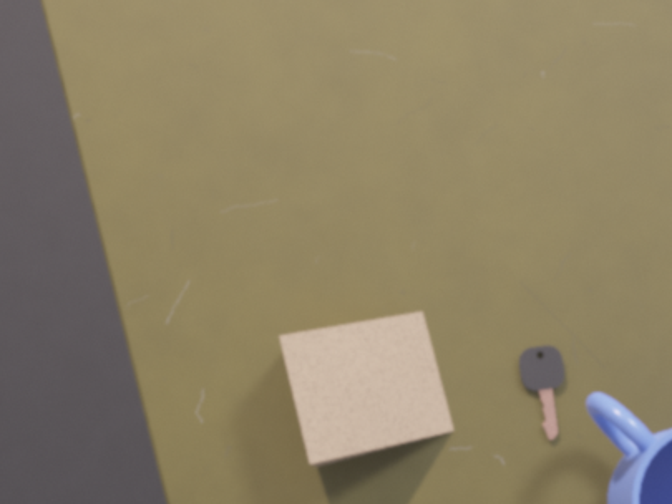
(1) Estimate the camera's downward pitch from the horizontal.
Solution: 79 degrees
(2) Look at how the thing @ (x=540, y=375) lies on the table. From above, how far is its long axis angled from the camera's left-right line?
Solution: 84 degrees
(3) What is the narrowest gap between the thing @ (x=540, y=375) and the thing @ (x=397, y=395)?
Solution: 1.7 inches
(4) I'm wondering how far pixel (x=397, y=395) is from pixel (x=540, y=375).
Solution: 3.1 inches
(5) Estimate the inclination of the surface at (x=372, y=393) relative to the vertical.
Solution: 59 degrees
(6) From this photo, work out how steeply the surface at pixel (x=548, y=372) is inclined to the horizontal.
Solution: 0 degrees
